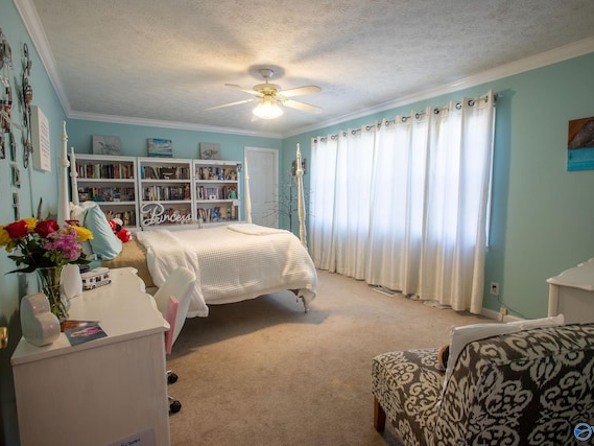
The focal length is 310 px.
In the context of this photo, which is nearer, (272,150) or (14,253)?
(14,253)

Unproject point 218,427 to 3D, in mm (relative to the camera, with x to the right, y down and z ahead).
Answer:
(-426, 1117, 1716)

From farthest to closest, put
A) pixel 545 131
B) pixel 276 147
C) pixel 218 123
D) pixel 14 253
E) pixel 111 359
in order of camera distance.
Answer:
1. pixel 276 147
2. pixel 218 123
3. pixel 545 131
4. pixel 14 253
5. pixel 111 359

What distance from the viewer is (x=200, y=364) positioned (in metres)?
2.34

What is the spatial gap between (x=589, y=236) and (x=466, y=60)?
1.74m

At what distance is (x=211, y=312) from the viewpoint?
3301mm

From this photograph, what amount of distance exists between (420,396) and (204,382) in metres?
1.46

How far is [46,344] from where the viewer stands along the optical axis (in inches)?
43.5

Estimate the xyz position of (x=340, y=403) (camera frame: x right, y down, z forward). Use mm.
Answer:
(266, 1088, 1878)

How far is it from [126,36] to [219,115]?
2.35m

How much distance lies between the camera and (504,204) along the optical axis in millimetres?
2905

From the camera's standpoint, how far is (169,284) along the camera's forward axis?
194 cm

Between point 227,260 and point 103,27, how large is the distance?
1918 mm

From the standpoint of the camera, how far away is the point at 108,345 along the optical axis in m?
1.18

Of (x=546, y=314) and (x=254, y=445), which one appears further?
(x=546, y=314)

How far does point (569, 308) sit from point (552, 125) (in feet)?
5.78

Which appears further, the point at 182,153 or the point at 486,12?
the point at 182,153

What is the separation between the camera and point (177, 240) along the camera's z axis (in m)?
2.94

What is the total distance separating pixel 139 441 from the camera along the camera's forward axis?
1.23 m

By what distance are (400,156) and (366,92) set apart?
0.84 meters

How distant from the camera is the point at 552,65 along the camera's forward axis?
2531mm

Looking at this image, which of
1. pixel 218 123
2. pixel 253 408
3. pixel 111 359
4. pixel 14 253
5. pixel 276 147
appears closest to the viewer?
pixel 111 359

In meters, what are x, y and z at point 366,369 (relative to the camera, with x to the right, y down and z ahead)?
(0.50, 1.05, 2.24)
